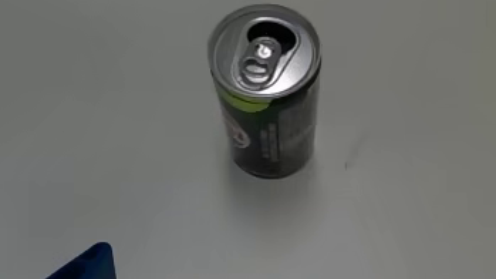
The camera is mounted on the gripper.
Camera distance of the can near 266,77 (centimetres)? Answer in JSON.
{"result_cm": 24.7}
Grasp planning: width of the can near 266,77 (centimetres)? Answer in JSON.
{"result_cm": 4.6}
